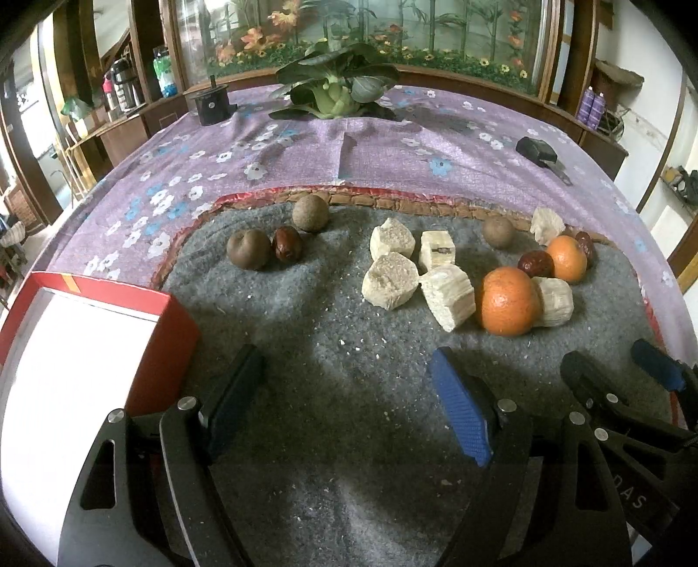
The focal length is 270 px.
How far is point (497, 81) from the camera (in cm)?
83.6
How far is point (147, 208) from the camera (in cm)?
21.1
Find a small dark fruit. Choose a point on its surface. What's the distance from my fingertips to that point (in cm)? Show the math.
Where the fingertips would meet: pixel (345, 354), depth ~ 13.1 cm
Small dark fruit: pixel (287, 243), depth ~ 14.0 cm
Ahead = object depth - fingertip depth = 14.0 - 13.1 = 0.9 cm
Right of the fingertips ~ -3.1 cm
Down from the fingertips ~ -5.7 cm
Straight-line distance = sqrt(ahead**2 + right**2 + down**2) = sqrt(0.9**2 + (-3.1)**2 + (-5.7)**2) = 6.6 cm
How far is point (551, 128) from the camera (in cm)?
38.2
